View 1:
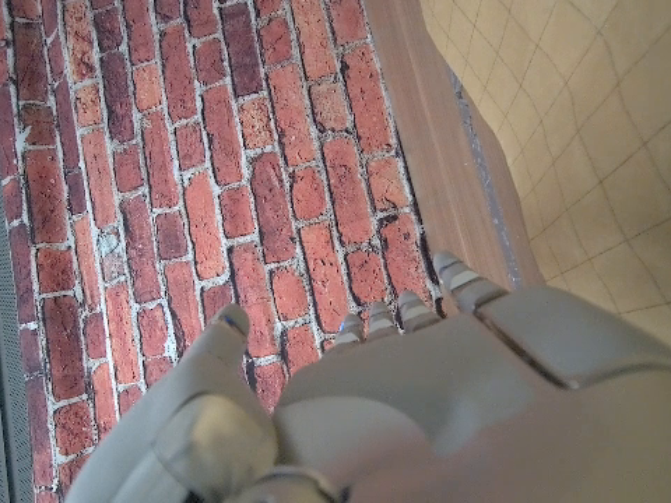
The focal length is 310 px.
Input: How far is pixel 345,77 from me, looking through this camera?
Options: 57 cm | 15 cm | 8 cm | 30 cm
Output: 57 cm
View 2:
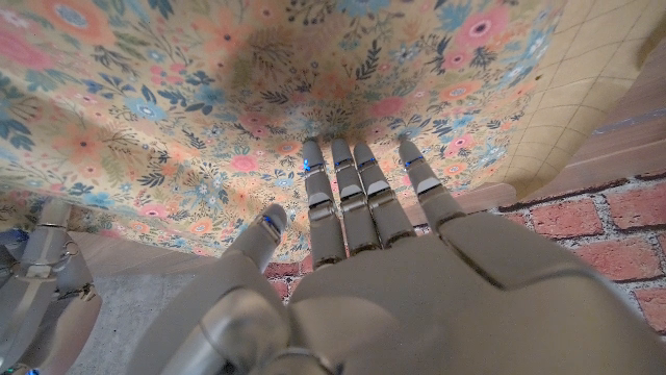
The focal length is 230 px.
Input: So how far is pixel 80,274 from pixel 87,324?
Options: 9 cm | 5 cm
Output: 5 cm
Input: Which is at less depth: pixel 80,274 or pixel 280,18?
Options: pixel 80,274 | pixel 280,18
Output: pixel 280,18
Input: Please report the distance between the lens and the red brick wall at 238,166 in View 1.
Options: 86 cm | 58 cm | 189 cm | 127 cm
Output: 58 cm
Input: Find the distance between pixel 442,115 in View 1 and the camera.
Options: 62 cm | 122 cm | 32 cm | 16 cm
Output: 32 cm
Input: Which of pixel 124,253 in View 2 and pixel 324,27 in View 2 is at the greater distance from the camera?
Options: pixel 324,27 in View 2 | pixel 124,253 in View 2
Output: pixel 124,253 in View 2
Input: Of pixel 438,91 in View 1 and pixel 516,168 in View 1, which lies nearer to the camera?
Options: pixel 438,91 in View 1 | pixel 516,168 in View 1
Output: pixel 516,168 in View 1
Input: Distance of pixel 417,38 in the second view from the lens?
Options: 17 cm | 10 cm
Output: 10 cm
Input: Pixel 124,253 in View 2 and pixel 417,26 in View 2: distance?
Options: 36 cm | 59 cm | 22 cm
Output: 59 cm
